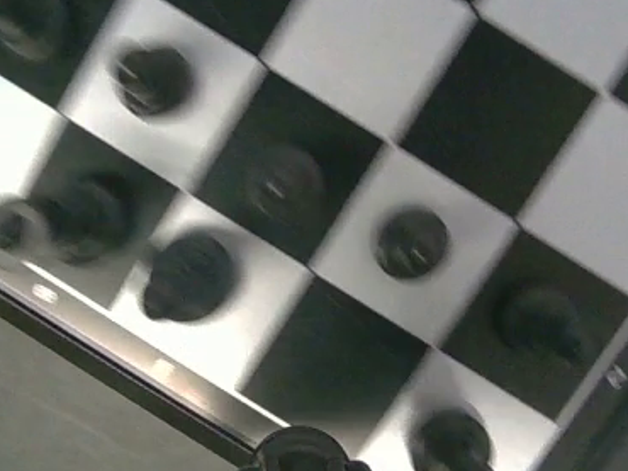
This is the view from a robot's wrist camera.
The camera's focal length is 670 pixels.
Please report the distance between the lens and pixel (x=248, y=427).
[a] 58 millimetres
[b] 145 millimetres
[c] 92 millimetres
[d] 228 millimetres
[b]
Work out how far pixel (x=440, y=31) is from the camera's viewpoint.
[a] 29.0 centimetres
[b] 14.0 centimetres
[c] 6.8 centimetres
[b]
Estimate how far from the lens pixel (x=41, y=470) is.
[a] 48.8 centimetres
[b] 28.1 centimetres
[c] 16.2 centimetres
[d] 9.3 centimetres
[c]
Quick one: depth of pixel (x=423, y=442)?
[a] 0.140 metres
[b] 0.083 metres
[a]
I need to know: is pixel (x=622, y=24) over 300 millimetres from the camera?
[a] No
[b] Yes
[a]
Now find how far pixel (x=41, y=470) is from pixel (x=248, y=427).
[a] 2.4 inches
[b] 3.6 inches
[a]
